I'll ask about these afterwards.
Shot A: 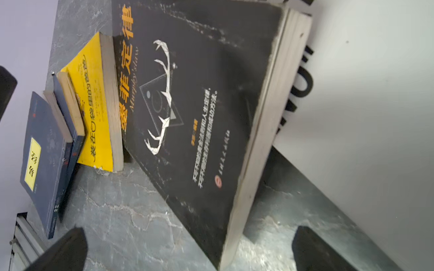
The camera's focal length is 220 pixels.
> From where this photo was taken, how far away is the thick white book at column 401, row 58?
94 mm
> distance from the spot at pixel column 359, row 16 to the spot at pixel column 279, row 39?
43 mm
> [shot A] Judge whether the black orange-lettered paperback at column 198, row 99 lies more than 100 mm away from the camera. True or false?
true
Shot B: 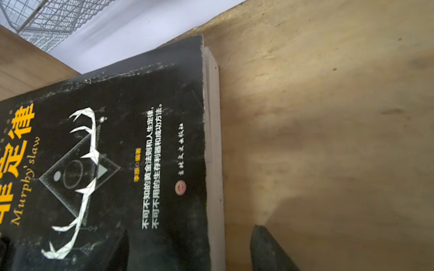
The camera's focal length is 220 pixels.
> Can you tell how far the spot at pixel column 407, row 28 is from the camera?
104 mm
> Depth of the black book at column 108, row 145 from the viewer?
130 mm
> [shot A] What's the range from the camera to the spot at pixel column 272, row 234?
163 mm
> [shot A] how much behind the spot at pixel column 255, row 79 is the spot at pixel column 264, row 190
71 mm
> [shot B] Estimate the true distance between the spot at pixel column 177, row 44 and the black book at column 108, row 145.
72 mm
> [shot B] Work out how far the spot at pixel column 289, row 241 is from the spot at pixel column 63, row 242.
118 mm
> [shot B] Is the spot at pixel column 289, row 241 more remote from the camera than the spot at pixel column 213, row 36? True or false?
false
